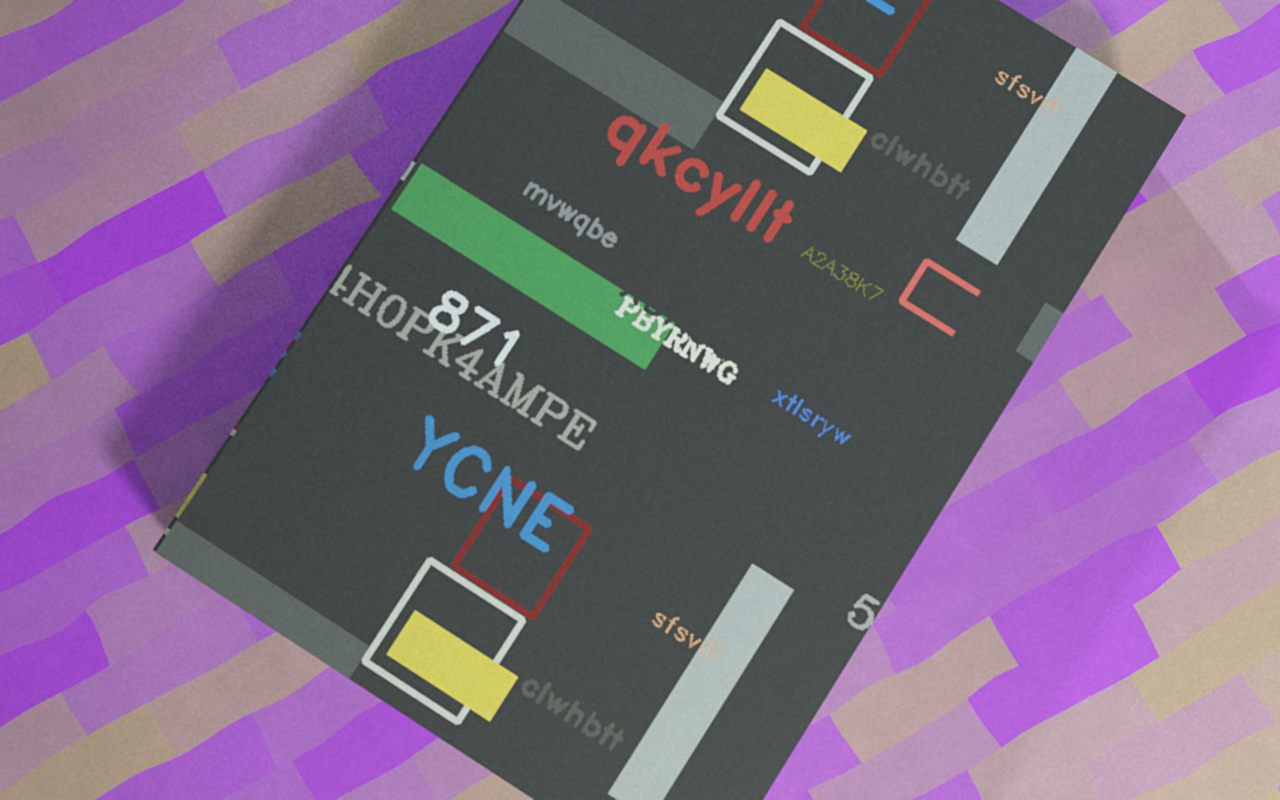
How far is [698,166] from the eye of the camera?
1.087 feet

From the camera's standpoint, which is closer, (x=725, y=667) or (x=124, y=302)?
(x=725, y=667)

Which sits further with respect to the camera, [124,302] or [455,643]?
[124,302]

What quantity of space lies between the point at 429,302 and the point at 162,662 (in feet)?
0.295

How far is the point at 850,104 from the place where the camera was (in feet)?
1.092

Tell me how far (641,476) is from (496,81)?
0.266ft

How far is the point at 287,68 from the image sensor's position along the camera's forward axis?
355 millimetres

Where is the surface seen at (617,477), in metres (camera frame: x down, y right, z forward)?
(0.015, -0.004, 0.325)

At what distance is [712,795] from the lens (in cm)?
31.8

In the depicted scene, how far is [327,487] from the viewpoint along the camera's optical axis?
1.063 feet

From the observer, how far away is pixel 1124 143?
33.2 cm

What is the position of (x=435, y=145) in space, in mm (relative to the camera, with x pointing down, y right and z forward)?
(-49, -39, 331)

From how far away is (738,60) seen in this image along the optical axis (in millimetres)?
334

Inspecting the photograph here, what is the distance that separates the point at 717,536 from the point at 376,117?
112 mm

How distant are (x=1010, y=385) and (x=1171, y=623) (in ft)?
0.201

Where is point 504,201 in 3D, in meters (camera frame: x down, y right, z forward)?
(-0.038, -0.026, 0.330)

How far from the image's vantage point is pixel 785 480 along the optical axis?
1.065 ft

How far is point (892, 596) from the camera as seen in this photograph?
13.52 inches

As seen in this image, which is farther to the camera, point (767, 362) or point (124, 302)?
point (124, 302)

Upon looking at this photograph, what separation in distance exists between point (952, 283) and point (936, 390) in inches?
0.82
